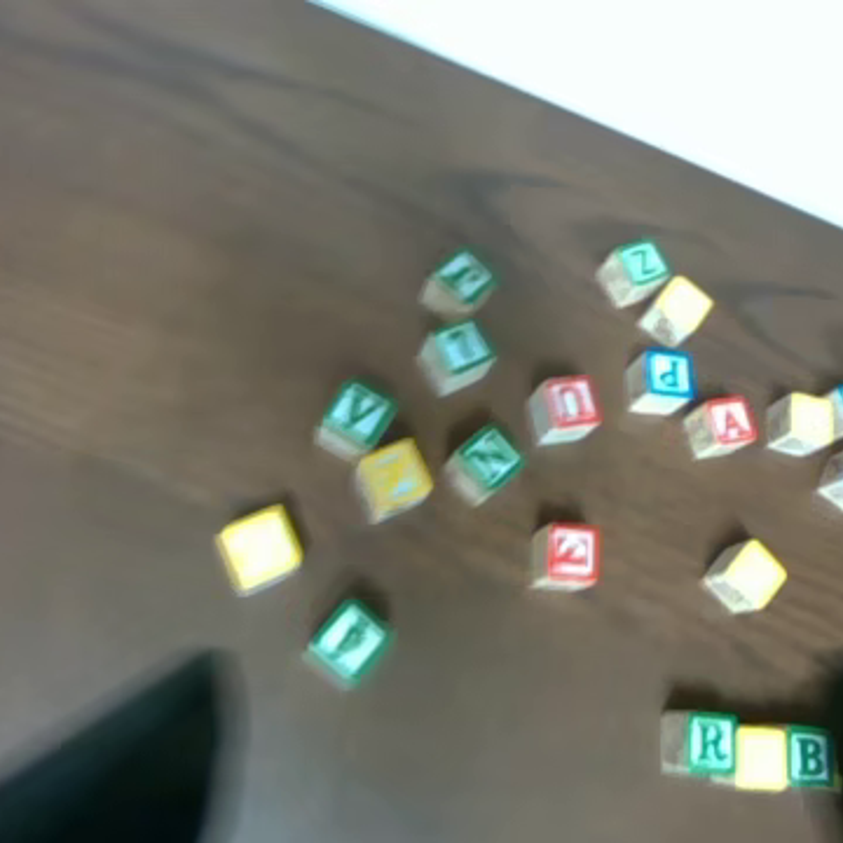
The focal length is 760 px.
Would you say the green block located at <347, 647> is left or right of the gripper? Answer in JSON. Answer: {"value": "left"}
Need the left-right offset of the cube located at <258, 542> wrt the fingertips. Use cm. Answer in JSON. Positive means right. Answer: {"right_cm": -12.4}
